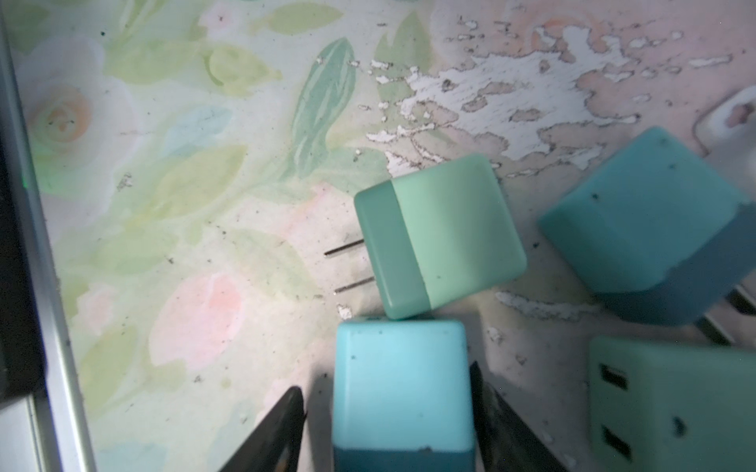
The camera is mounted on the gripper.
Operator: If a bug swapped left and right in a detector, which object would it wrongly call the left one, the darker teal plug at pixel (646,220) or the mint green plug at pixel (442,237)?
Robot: the darker teal plug
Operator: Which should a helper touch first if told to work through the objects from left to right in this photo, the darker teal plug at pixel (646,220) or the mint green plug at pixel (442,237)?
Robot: the mint green plug
